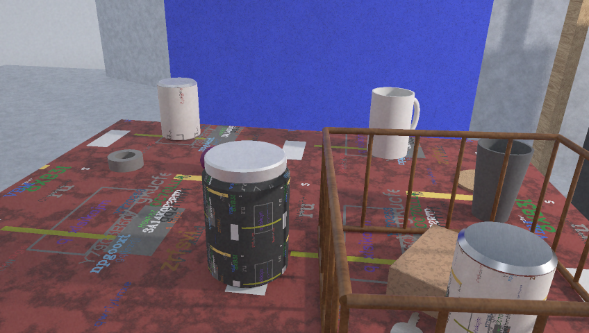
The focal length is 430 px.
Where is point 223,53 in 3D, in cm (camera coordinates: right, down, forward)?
(-19.7, -31.3, 120.2)

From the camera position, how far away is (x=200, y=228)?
0.548 m

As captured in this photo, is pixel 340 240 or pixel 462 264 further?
pixel 462 264

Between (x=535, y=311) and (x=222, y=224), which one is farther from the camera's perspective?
(x=222, y=224)

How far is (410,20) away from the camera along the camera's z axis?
1.112m

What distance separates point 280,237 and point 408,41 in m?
0.861

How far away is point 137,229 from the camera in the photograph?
54.3 centimetres

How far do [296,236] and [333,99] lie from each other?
0.742m

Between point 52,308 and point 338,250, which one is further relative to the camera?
point 52,308

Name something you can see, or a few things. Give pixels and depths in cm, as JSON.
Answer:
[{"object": "cup", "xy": [491, 175], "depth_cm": 55.0}, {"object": "can", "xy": [178, 109], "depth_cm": 80.8}, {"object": "mug", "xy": [392, 118], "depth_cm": 74.9}]

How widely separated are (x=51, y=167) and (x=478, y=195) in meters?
0.658

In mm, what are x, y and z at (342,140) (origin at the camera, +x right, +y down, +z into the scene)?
(96, -52, 864)

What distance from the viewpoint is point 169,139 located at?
0.838m

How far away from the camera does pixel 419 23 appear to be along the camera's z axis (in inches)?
43.81

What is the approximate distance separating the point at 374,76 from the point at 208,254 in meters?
0.857

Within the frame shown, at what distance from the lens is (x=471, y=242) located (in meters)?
0.310

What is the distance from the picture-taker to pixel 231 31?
117.6 cm

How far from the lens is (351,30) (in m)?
1.138
